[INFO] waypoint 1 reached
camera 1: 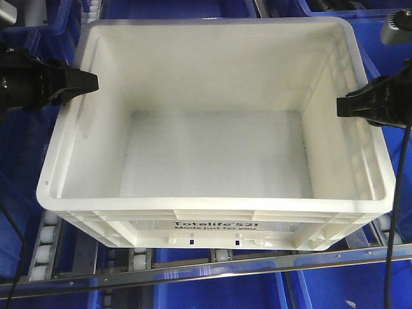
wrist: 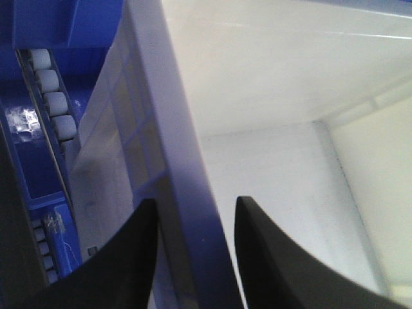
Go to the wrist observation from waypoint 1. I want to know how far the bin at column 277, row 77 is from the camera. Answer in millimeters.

248 mm.

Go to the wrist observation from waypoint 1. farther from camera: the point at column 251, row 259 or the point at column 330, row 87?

The point at column 330, row 87.

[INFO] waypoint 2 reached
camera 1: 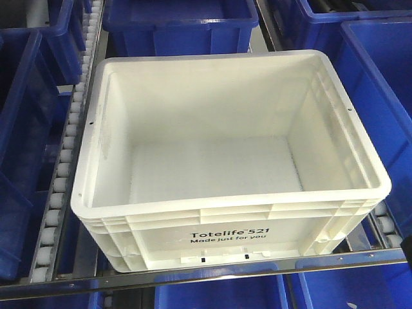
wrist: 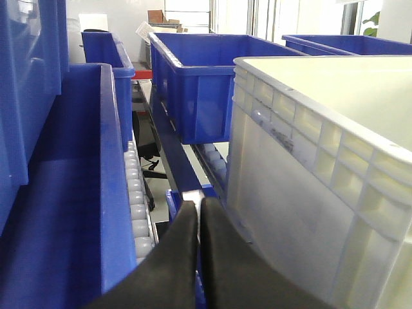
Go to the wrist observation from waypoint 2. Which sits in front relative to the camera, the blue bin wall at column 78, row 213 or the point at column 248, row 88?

The point at column 248, row 88.

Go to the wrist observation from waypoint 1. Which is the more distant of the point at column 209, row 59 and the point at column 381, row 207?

The point at column 381, row 207.

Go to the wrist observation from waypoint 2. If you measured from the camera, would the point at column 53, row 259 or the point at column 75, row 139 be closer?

The point at column 53, row 259.

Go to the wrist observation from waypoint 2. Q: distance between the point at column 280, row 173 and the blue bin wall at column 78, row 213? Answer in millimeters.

289 mm.

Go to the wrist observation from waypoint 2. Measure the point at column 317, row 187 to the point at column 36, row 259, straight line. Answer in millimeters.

320 mm.

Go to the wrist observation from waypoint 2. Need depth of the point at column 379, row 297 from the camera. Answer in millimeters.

201 mm.

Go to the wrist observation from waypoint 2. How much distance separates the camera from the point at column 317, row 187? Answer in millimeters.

257 mm.

